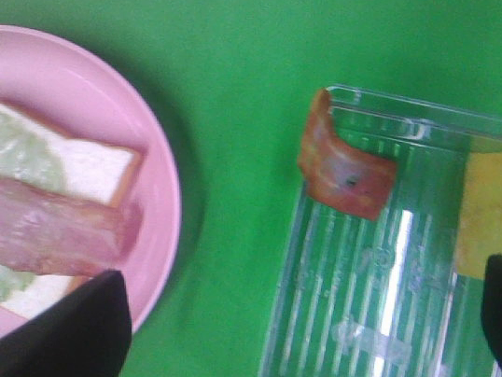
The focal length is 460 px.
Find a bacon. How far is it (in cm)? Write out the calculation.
Pixel: (52, 233)
Opposite edges: (51, 273), (64, 196)
Size in the image = √((64 − 51)² + (273 − 196)²) = 78 px
Real size ≈ 4.3 cm
Distance from the camera = focal length × real size ÷ size in the image = 460 × 4.3 ÷ 78 = 25.4 cm
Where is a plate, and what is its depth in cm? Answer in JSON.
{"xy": [50, 76], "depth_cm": 28.1}
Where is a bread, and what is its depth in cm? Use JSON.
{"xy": [40, 156], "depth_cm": 26.4}
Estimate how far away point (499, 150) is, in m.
0.29
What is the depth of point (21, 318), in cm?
27.9
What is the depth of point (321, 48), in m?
0.31
